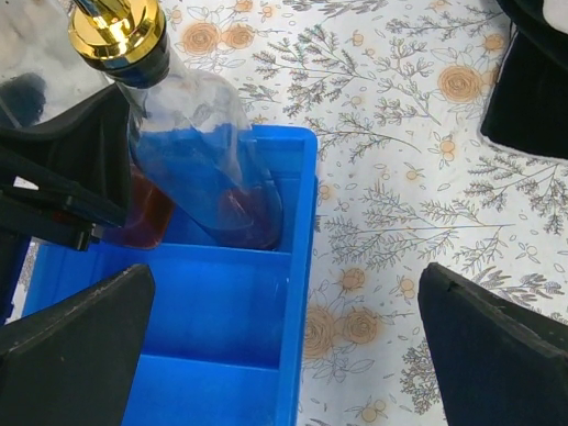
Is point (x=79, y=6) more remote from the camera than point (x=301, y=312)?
nope
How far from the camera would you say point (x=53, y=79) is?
about 228 millimeters
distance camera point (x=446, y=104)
about 435 millimeters
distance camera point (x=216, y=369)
about 385 millimeters
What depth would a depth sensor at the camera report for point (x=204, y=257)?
about 403 millimeters
